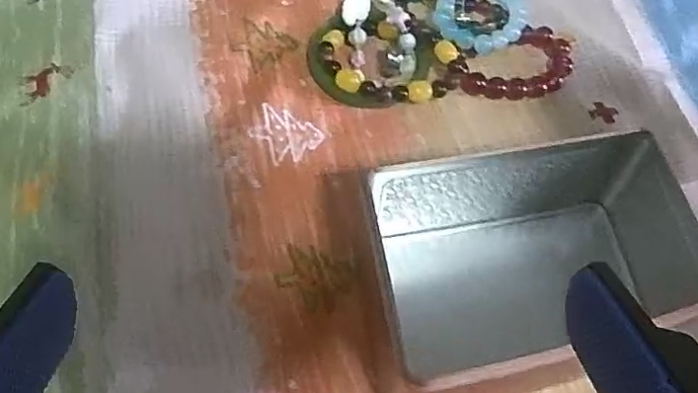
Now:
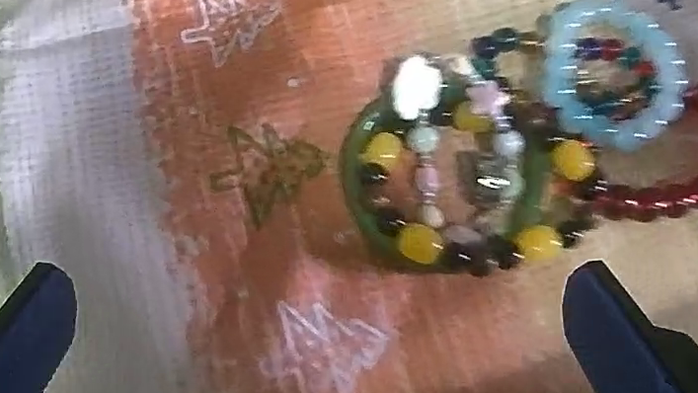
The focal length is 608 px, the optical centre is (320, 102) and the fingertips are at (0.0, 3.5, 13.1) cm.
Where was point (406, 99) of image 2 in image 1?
[349, 12]
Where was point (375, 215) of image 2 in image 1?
[324, 65]
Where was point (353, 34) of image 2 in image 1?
out of view
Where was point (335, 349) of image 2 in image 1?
[292, 134]
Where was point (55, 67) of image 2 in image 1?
out of view
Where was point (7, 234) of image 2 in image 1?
[94, 68]
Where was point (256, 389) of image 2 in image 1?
[243, 142]
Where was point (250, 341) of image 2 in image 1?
[244, 120]
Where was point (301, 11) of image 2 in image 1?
out of view
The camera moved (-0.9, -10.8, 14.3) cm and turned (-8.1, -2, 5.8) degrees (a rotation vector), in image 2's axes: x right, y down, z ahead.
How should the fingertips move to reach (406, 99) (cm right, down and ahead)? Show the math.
In image 1: (349, 12)
Lens distortion: small
Without the rotation = (349, 12) rotated by (8.1, 2, -5.8) degrees = (358, -82)
Disparity in y = -82 - 99 = -181 px
Pixels from centre = -82 - 102 = -184 px
Depth = (focal length × move down - pixels from centre × move ahead) / disparity = (608 × (-10.8) - (-184) × 14.3) / (-181) = (-6566.4 - (-2631.2)) / (-181) = -3935.2 / (-181) = 21.7 cm
Right of the camera = (x - centre x) × depth / focal length = (406 - 320) × 21.7 / 608 = 3.1 cm
Down from the camera = (y - centre y) × depth / focal length = (99 - 102) × 21.7 / 608 = -0.1 cm
From the fingertips = (right, down, depth) - fingertips = (3.1, -0.1, 21.7) - (0.0, 3.5, 13.1) = (3.1, -3.6, 8.6) cm
Is that point where the fingertips would close? no
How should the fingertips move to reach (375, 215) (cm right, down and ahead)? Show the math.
In image 1: (324, 65)
Lens distortion: small
Without the rotation = (324, 65) rotated by (8.1, 2, -5.8) degrees = (337, -24)
Disparity in y = -24 - 215 = -239 px
Pixels from centre = -24 - 102 = -126 px
Depth = (focal length × move down - pixels from centre × move ahead) / disparity = (608 × (-10.8) - (-126) × 14.3) / (-239) = (-6566.4 - (-1801.8)) / (-239) = -4764.6 / (-239) = 19.9 cm
Right of the camera = (x - centre x) × depth / focal length = (375 - 320) × 19.9 / 608 = 1.8 cm
Down from the camera = (y - centre y) × depth / focal length = (215 - 102) × 19.9 / 608 = 3.7 cm
From the fingertips = (right, down, depth) - fingertips = (1.8, 3.7, 19.9) - (0.0, 3.5, 13.1) = (1.8, 0.2, 6.8) cm
Is that point where the fingertips would close? no
